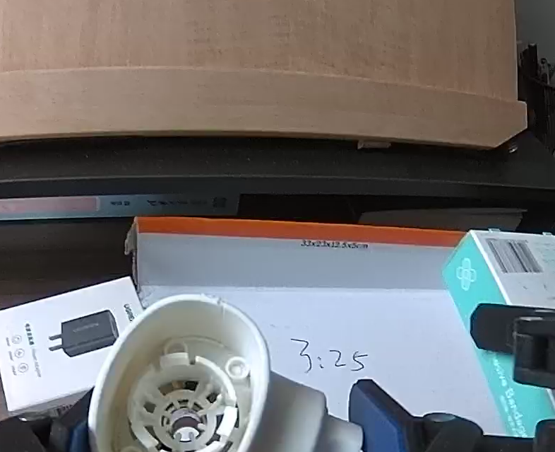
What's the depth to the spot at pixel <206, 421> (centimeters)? 11.9 cm.
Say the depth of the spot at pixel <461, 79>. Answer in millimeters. 328 mm.
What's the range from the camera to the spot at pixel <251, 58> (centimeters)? 28.5 cm.
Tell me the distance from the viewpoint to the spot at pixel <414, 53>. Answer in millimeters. 315 mm.
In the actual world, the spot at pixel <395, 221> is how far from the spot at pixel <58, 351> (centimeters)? 22.5 cm.
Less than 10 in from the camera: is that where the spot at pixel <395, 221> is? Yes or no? No.
